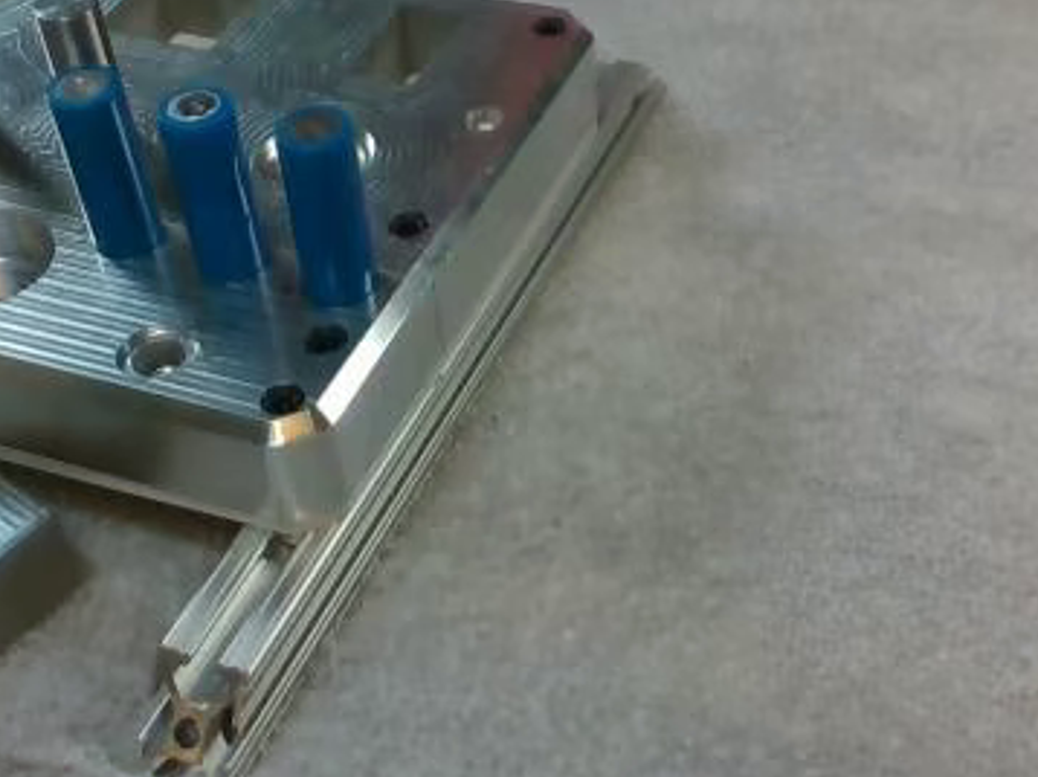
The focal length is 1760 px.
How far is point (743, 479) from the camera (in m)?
0.455
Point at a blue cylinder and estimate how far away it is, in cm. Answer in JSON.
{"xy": [91, 108], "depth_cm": 41.4}
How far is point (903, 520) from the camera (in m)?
0.440
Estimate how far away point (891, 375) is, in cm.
47.6
